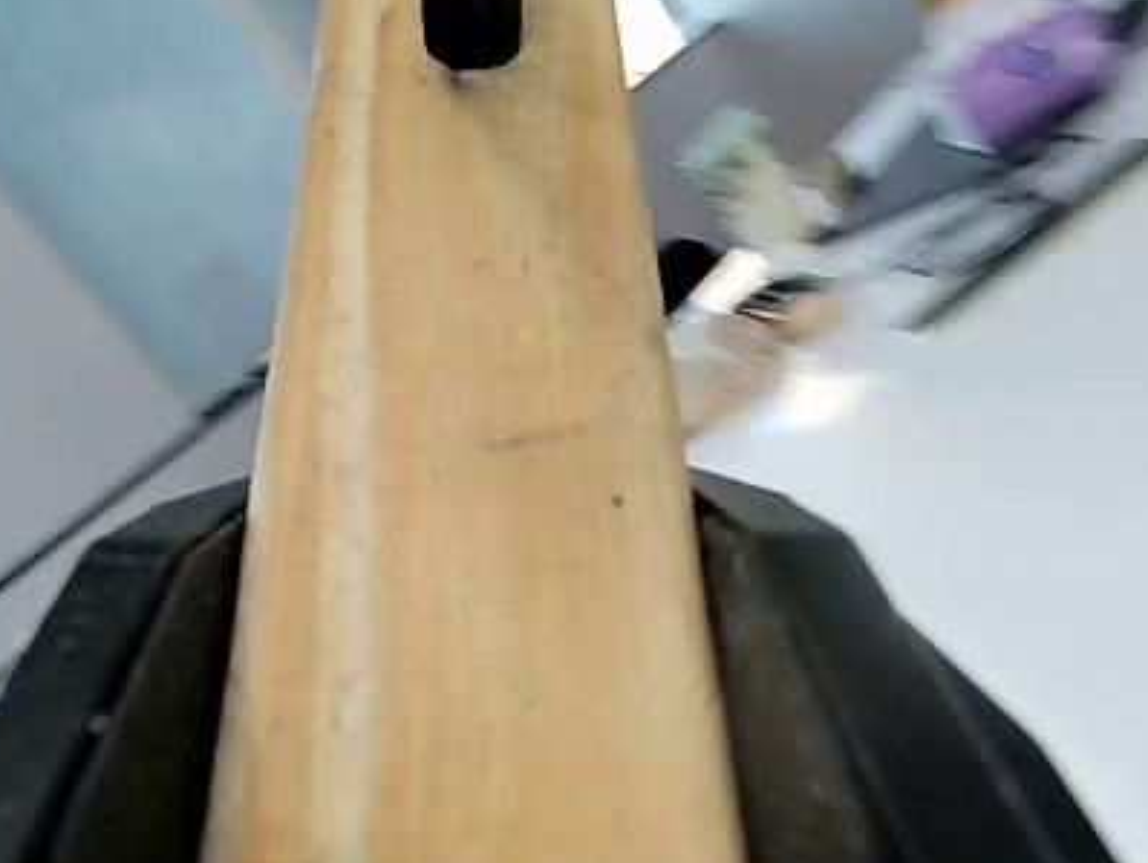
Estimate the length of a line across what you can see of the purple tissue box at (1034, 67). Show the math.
Real span ≈ 7.9 cm
Endpoints: (1012, 32), (1063, 113)
Apparent span = √((1063 − 1012)² + (113 − 32)²) = 96 px
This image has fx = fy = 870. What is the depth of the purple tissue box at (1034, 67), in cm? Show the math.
Depth = focal length × real span ÷ apparent span = 870 × 7.9 ÷ 96 = 71.6 cm
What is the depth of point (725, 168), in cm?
89.4
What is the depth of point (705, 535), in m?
0.079
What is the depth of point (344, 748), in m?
0.066
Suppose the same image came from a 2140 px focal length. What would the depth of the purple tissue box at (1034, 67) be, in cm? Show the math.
Depth = focal length × real span ÷ apparent span = 2140 × 7.9 ÷ 96 = 176.1 cm
